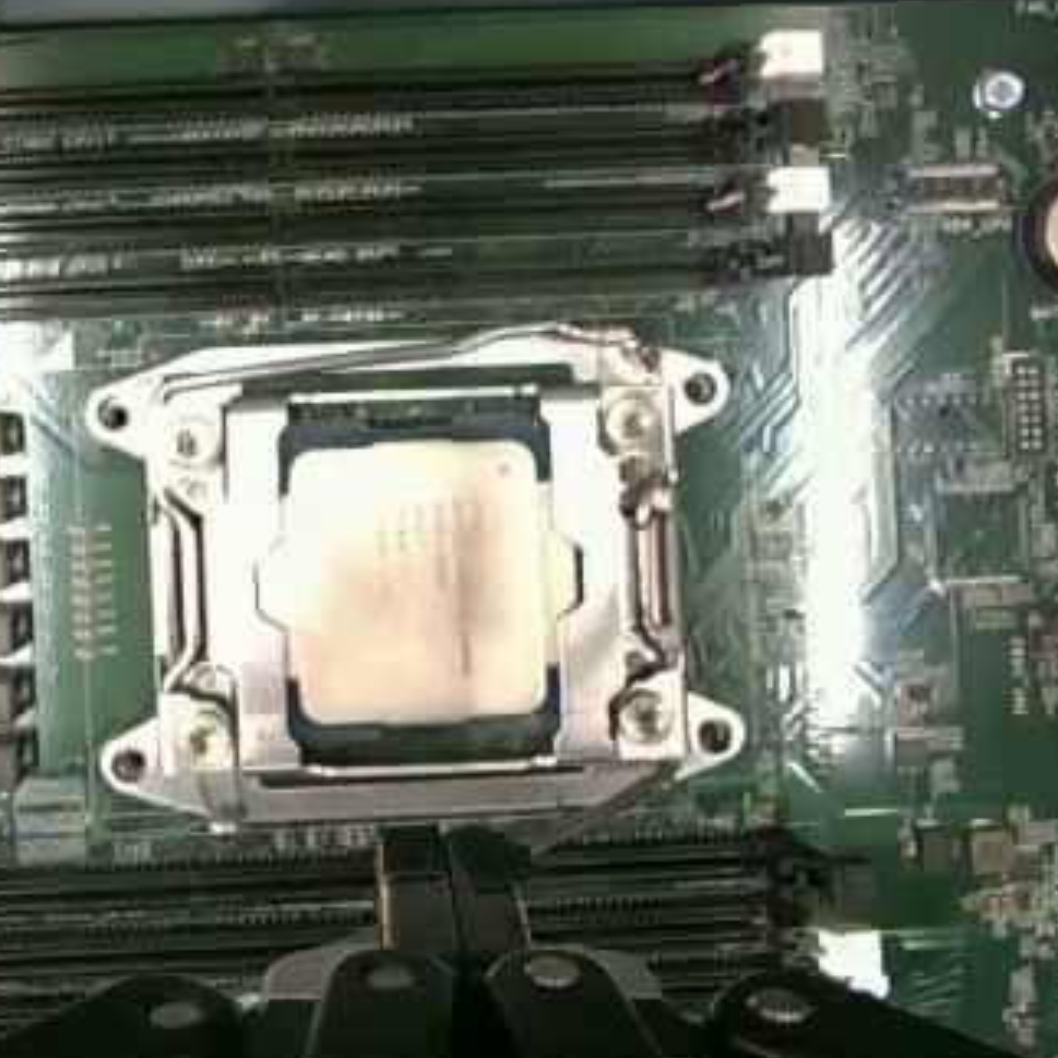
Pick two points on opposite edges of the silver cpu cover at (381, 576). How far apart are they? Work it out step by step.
Actual span ≈ 8.2 cm
Edges: (157, 587), (677, 563)
Apparent span = √((677 - 157)² + (587 - 563)²) = 521 px
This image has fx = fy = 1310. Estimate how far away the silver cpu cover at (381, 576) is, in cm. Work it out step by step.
Distance = focal length · actual span / apparent span = 1310 · 8.2 / 521 = 20.6 cm
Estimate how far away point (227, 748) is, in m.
0.202
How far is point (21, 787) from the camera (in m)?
0.207
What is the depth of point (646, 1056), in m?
0.099
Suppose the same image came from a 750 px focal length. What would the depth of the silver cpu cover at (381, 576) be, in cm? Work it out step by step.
Distance = focal length · actual span / apparent span = 750 · 8.2 / 521 = 11.8 cm
